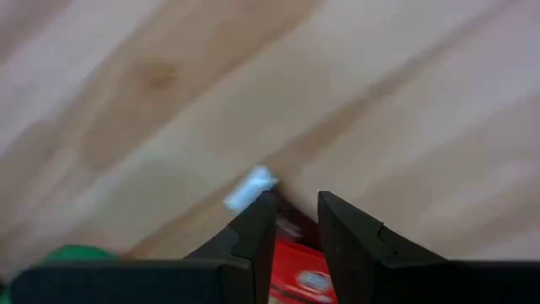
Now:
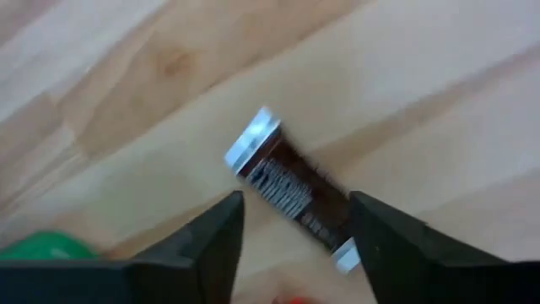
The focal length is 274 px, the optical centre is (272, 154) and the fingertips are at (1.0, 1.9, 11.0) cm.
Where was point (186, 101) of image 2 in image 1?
[177, 110]
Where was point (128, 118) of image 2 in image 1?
[124, 132]
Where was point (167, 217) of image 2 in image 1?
[173, 216]
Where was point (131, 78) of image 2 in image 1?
[120, 95]
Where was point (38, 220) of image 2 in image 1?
[54, 237]
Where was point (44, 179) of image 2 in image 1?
[52, 200]
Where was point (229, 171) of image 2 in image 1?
[224, 166]
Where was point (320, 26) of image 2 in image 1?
[286, 27]
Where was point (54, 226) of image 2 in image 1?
[69, 240]
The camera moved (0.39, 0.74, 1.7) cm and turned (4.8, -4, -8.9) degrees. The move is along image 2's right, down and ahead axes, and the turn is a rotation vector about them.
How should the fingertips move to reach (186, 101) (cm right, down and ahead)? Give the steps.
In image 1: (177, 110)
Lens distortion: small
Corrected for the turn = (177, 110) rotated by (-4.8, 4, 8.9) degrees = (205, 122)
Disparity in y = 122 - 101 = 21 px
Pixels from centre = 122 - 154 = -32 px
Depth = (focal length · move down - pixels from centre · move ahead) / disparity = (274 · 0.74 - (-32) · 1.7) / 21 = (202.76 - (-54.4)) / 21 = 257.16 / 21 = 12.2 cm
Right of the camera = (x - centre x) · depth / focal length = (186 - 272) · 12.2 / 274 = -3.8 cm
Down from the camera = (y - centre y) · depth / focal length = (101 - 154) · 12.2 / 274 = -2.4 cm
From the fingertips = (right, down, depth) - fingertips = (-3.8, -2.4, 12.2) - (1.0, 1.9, 11.0) = (-4.8, -4.3, 1.2) cm
Would closing now pinch that exact spot? no
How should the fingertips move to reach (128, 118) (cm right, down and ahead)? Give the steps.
In image 1: (124, 132)
Lens distortion: small
Corrected for the turn = (124, 132) rotated by (-4.8, 4, 8.9) degrees = (152, 135)
Disparity in x = 152 - 128 = 24 px
Pixels from centre = 152 - 272 = -120 px
Depth = (focal length · move right - pixels from centre · move ahead) / disparity = (274 · 0.39 - (-120) · 1.7) / 24 = (106.86 - (-204)) / 24 = 310.86 / 24 = 13.0 cm
Right of the camera = (x - centre x) · depth / focal length = (128 - 272) · 13.0 / 274 = -6.8 cm
Down from the camera = (y - centre y) · depth / focal length = (118 - 154) · 13.0 / 274 = -1.7 cm
From the fingertips = (right, down, depth) - fingertips = (-6.8, -1.7, 13.0) - (1.0, 1.9, 11.0) = (-7.8, -3.6, 2.0) cm
Would closing now pinch that exact spot? no
